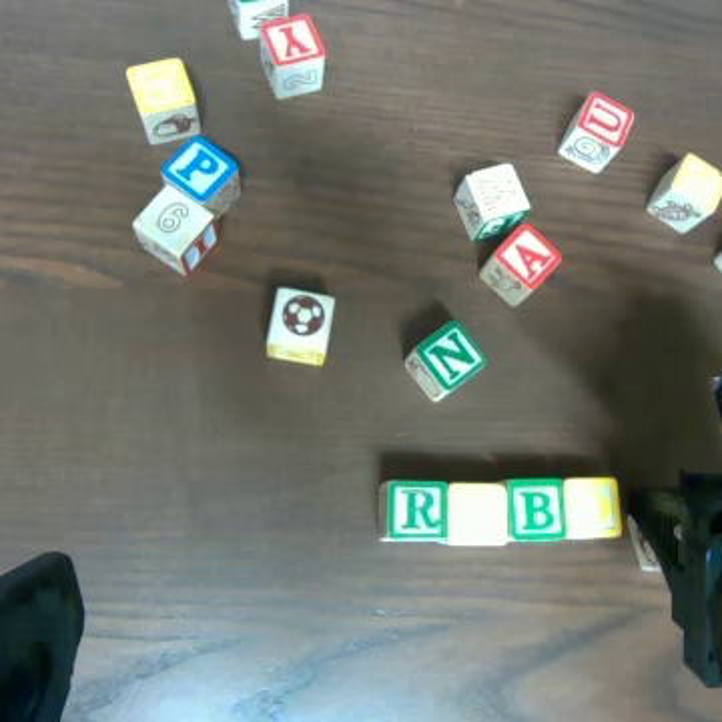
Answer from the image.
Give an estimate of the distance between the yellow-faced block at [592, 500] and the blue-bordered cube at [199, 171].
26.5 cm

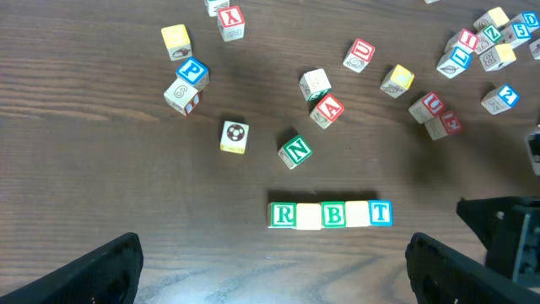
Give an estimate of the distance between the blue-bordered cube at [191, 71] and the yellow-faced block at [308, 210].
22.1 cm

